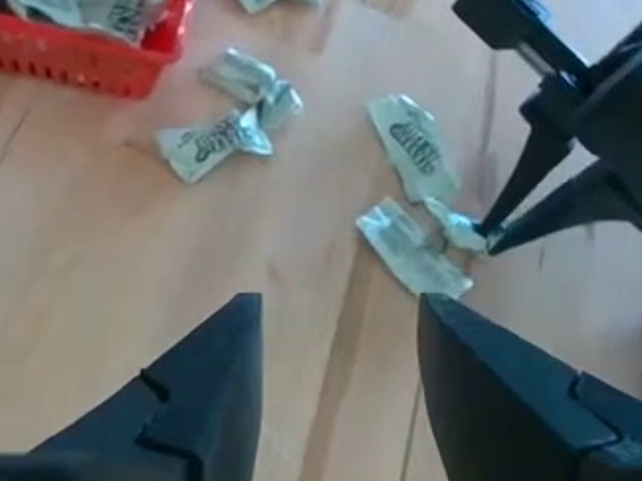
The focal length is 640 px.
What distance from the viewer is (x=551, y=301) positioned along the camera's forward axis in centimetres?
33.8

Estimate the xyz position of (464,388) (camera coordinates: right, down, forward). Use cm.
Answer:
(1.9, 2.0, 8.8)

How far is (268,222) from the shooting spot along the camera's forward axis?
30.4 centimetres

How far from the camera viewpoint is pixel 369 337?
0.300 metres

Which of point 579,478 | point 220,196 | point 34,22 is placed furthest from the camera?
point 220,196

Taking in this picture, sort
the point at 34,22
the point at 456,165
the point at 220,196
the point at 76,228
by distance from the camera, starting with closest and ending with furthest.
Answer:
the point at 34,22 < the point at 76,228 < the point at 220,196 < the point at 456,165

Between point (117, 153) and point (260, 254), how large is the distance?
0.081 metres

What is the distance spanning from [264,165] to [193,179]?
3.7 centimetres

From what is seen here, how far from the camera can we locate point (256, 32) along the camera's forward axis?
1.120 ft

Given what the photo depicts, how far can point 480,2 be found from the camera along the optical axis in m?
0.270

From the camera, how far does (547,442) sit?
0.225 feet

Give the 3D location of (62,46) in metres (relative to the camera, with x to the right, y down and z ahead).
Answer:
(-0.106, -0.080, 0.257)

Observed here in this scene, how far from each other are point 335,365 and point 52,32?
182 millimetres

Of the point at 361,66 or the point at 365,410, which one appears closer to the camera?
the point at 365,410

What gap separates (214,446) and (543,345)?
290 millimetres

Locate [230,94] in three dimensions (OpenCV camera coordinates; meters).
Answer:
(-0.046, -0.074, 0.322)

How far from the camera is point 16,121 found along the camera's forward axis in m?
0.284

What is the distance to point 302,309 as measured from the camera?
0.295m

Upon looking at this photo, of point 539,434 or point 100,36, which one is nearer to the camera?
point 539,434

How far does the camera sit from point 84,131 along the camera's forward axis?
0.958 ft

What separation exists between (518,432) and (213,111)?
0.267 m

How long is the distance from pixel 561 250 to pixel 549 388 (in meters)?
0.296

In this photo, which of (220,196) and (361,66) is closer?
(220,196)
